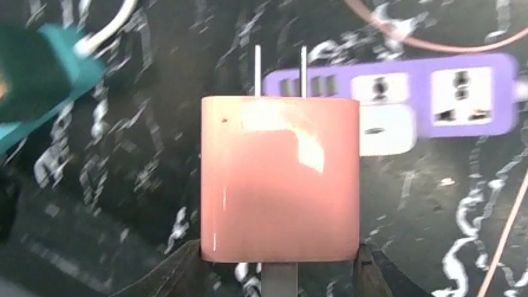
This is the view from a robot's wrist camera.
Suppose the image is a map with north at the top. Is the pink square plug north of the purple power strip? no
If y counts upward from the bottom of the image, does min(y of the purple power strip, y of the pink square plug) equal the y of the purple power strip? no
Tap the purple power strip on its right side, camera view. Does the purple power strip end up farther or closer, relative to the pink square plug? closer
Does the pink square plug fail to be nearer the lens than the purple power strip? no
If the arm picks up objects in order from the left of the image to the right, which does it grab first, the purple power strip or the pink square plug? the pink square plug
